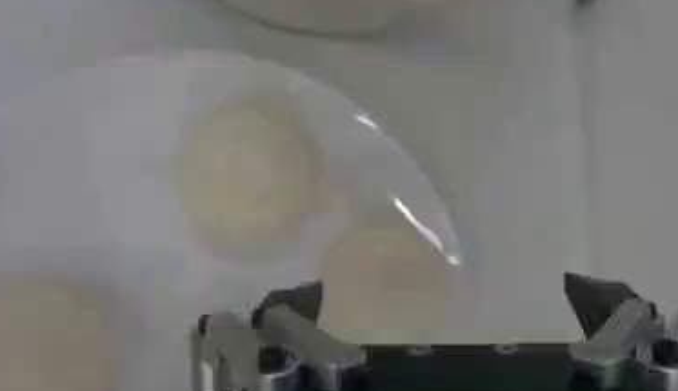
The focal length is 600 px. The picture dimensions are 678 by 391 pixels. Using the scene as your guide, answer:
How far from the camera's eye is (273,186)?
1.205 ft

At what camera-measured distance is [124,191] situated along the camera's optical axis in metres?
0.335

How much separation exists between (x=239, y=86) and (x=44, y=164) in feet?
0.356

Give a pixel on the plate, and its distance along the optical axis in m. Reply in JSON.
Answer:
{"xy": [53, 150], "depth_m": 0.318}

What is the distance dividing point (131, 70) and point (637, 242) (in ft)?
1.304

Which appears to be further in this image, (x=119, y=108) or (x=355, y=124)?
(x=355, y=124)

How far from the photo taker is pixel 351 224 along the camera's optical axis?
38.2cm

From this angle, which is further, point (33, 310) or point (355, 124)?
point (355, 124)

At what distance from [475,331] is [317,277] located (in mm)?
121

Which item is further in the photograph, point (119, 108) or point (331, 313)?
point (331, 313)

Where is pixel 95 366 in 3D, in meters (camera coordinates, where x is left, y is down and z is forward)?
(0.117, 0.082, 0.314)

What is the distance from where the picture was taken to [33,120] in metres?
0.313

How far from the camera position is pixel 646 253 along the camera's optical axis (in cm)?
45.7

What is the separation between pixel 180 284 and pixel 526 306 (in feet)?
0.792

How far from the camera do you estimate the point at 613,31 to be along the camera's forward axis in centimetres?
55.2

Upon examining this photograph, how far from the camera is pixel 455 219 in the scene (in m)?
0.423

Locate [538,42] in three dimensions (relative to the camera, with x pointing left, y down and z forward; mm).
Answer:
(-179, -136, 504)

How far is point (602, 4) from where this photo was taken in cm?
55.6
